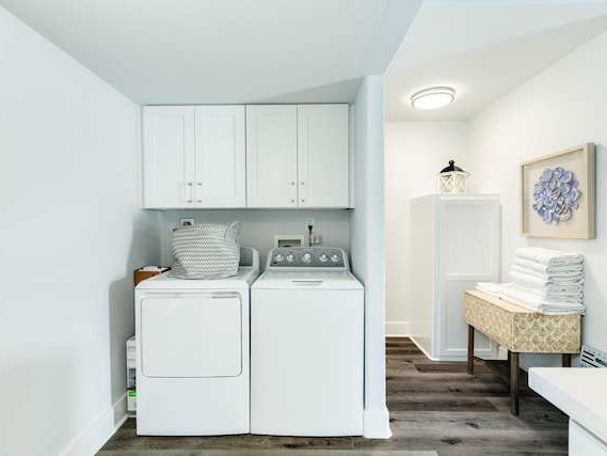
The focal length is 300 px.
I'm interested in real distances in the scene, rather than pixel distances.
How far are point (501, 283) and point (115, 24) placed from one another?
3321mm

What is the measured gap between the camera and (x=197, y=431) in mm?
1764

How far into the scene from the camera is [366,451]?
168 centimetres

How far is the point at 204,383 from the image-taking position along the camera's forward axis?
5.74 feet

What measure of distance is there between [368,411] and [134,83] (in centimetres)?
251

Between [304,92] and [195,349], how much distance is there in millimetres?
1796

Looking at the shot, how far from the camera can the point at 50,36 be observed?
4.65ft

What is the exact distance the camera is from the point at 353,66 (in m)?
1.69

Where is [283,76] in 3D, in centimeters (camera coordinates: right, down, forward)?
(-12, -93, 181)

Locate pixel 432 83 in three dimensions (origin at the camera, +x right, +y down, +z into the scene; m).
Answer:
(1.06, -1.18, 2.43)

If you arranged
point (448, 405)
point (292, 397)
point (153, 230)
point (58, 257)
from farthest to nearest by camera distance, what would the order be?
point (153, 230)
point (448, 405)
point (292, 397)
point (58, 257)

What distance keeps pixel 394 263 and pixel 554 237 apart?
56.1 inches

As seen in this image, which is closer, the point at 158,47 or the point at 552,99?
the point at 158,47

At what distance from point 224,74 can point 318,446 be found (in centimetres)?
226

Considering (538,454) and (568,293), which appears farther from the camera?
(568,293)

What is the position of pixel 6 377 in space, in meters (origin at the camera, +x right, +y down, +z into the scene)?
(-1.22, 0.61, 1.22)

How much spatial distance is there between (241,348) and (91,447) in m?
0.97

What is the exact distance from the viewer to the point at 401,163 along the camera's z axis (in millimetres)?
3246

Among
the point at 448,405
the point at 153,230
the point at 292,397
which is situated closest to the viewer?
the point at 292,397

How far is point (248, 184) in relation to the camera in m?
2.27

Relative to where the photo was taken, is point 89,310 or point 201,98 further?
point 201,98

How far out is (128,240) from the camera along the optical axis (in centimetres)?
211

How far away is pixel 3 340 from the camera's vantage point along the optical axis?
1209 millimetres
